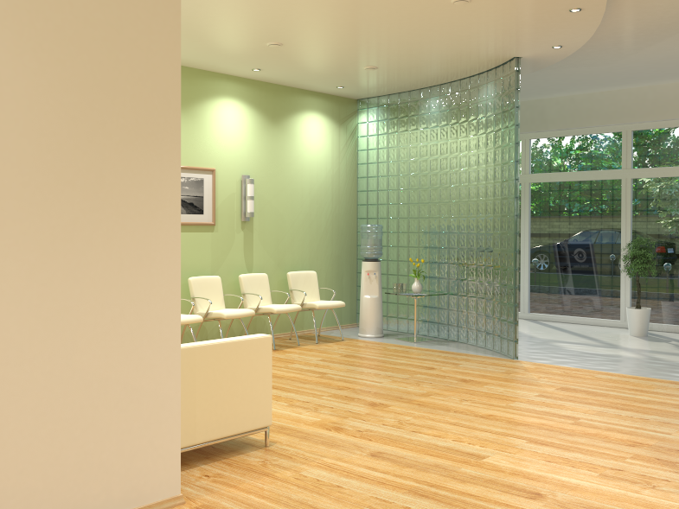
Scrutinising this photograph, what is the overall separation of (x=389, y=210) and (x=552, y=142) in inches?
123

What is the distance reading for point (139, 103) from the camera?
3785 millimetres

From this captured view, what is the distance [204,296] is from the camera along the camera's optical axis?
898 cm

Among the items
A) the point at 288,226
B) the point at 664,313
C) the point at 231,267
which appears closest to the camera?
the point at 231,267

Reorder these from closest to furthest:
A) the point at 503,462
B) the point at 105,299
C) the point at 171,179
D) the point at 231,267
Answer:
the point at 105,299
the point at 171,179
the point at 503,462
the point at 231,267

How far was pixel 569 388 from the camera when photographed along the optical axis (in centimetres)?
702

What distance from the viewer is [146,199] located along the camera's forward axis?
3.83 meters

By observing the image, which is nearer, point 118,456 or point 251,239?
point 118,456

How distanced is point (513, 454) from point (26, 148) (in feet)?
11.3

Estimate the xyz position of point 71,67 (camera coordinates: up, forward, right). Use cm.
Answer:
(86, 351, -124)

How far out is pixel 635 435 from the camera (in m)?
5.42

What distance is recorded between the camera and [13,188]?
3325mm

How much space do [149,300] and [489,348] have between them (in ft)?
20.0

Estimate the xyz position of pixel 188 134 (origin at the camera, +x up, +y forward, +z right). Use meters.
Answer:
(1.42, 9.01, -1.78)

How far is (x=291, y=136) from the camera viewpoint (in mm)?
10273

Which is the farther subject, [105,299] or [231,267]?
[231,267]

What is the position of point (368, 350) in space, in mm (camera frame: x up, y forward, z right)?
(-1141, 9150, 339)

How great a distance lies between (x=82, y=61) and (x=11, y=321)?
1.23m

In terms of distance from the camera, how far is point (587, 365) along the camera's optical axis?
8.19 meters

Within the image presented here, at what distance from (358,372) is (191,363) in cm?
336

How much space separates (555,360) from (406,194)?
3.27 metres

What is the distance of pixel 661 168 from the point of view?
431 inches
